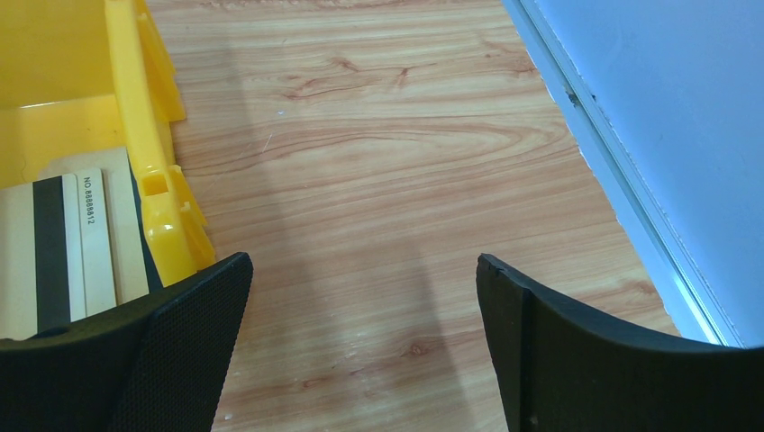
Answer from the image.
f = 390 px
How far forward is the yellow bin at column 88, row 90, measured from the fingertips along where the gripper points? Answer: 0.106 meters.
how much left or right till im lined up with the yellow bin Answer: Left 0.153 meters.
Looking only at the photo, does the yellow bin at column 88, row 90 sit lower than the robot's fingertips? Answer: No.
